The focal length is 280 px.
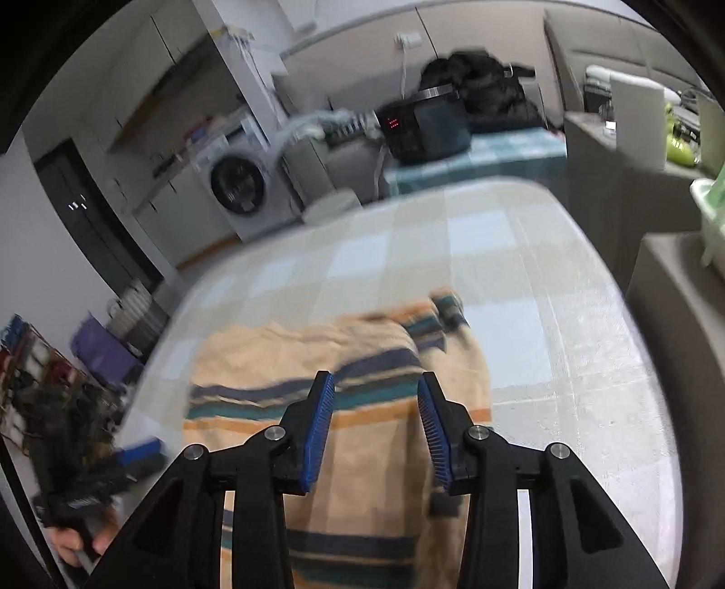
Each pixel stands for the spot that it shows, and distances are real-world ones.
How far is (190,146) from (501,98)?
2216mm

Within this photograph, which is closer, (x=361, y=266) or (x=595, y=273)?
(x=595, y=273)

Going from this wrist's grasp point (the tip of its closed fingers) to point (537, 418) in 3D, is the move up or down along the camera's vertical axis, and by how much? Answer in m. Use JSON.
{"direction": "down", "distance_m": 0.035}

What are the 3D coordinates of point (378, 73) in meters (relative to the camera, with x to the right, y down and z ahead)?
(0.043, -1.678, 1.427)

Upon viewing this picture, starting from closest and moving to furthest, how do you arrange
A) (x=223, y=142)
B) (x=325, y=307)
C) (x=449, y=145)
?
(x=325, y=307) < (x=449, y=145) < (x=223, y=142)

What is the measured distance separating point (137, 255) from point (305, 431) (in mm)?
3260

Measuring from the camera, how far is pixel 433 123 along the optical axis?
2.201ft

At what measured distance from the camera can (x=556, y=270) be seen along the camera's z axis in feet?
0.722

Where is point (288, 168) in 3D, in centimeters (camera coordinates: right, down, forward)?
(-50.5, -85.8, 146.0)

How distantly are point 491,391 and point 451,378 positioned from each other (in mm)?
35

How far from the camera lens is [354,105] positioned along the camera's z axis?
1.600 meters

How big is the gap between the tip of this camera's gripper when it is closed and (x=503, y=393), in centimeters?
10.4

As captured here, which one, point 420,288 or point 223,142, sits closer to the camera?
point 420,288

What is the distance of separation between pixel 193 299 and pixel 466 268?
545 millimetres

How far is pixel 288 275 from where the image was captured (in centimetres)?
39.2

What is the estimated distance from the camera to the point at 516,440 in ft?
0.480

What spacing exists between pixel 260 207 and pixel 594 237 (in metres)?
1.955

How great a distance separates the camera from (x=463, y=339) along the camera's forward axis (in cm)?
19.9

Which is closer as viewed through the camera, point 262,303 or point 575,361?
point 575,361

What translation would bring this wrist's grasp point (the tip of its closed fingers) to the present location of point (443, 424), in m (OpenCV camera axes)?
(0.022, 0.000, -0.048)

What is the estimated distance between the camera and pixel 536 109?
2.520 ft

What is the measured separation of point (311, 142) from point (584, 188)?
1.373 meters

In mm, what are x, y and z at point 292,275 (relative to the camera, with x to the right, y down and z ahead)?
(-114, -50, 385)

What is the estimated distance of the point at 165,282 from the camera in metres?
2.468

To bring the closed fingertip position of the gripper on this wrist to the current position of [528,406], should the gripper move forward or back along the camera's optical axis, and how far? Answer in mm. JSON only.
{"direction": "forward", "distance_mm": 30}

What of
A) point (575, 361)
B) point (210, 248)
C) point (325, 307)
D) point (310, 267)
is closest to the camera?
point (575, 361)

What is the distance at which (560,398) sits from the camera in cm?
15.0
